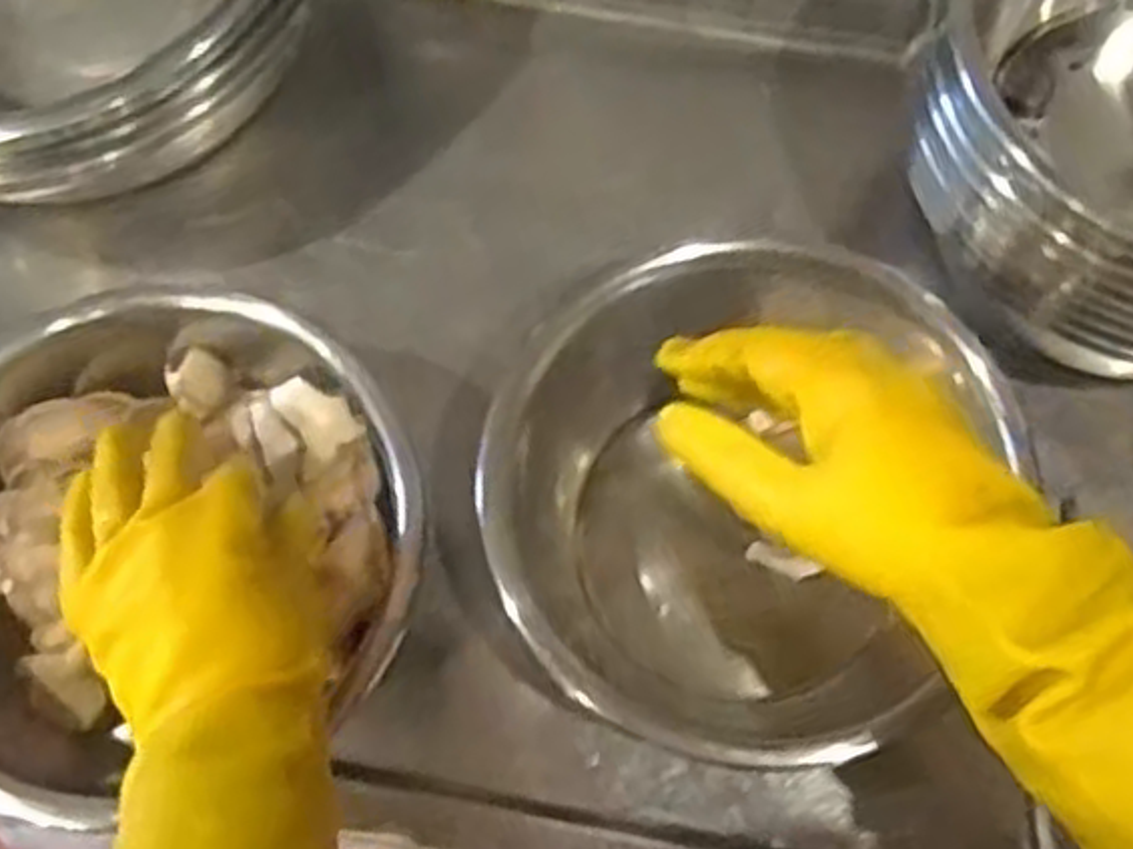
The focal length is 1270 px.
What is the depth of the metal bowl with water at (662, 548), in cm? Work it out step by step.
Edge pixels: (475, 480), (1040, 480)
Physical size ≈ 26.2 cm
Size in pixels = 1040 - 475 = 565 px
Depth = focal length × physical size / size in pixels = 1270 × 26.2 / 565 = 58.9 cm
